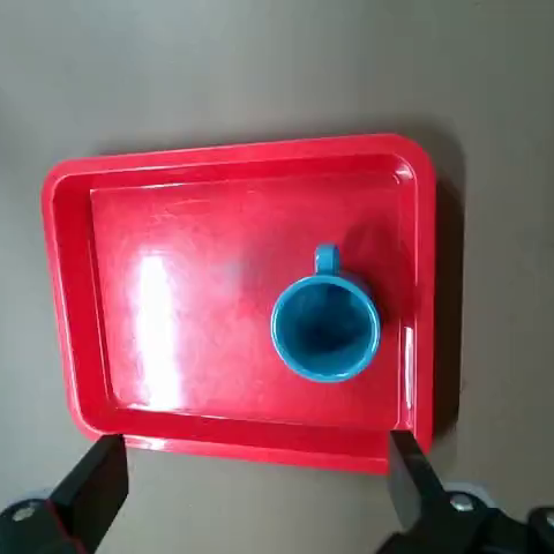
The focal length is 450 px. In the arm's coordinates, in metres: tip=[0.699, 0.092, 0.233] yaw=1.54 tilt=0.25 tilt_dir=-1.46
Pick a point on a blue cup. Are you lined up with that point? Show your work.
Blue cup: pixel (323, 327)
Where the gripper would land: (342, 305)
Gap right in the image ≈ -0.016 m
Gap up in the image ≈ -0.019 m
Image right, in the arm's axes = (cos(yaw), sin(yaw)) = (cos(1.54), sin(1.54)) = (0.031, 1.000)
Image up, in the arm's axes = (-sin(yaw), cos(yaw)) = (-1.000, 0.031)
Move = gap right × image right + gap up × image up = -0.016 × (0.031, 1.000) + (-0.019) × (-1.000, 0.031) = (0.019, -0.017) m
Target = tip + move = (0.699, 0.092) + (0.019, -0.017) = (0.718, 0.075) m
Distance to move = √(0.019² + (-0.017)²) = 0.025 m
Lined up (within 0.02 m)? 0.025 ≥ 0.02, so no
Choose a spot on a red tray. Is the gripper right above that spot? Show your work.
Red tray: pixel (181, 312)
Where the gripper would land: (342, 305)
Gap right in the image ≈ -0.149 m
Gap up in the image ≈ -0.014 m
Image right, in the arm's axes = (cos(yaw), sin(yaw)) = (cos(1.54), sin(1.54)) = (0.031, 1.000)
Image up, in the arm's axes = (-sin(yaw), cos(yaw)) = (-1.000, 0.031)
Move = gap right × image right + gap up × image up = -0.149 × (0.031, 1.000) + (-0.014) × (-1.000, 0.031) = (0.009, -0.149) m
Target = tip + move = (0.699, 0.092) + (0.009, -0.149) = (0.708, -0.057) m
Distance to move = √(0.009² + (-0.149)²) = 0.149 m
Lined up (within 0.02 m)? 0.149 ≥ 0.02, so no
